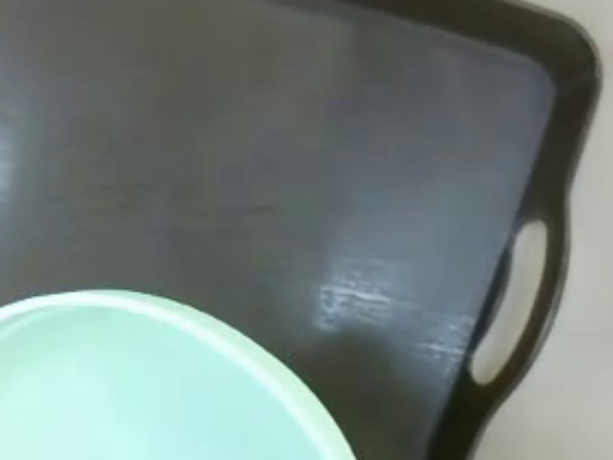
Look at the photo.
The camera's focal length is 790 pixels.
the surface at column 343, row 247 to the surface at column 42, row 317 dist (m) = 0.256
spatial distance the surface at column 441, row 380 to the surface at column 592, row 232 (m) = 0.107
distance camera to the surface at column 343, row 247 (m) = 0.401
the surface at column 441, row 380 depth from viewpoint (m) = 0.383
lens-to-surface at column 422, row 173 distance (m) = 0.399
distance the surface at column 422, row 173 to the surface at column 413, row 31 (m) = 0.078
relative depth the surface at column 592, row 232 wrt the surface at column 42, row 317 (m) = 0.226
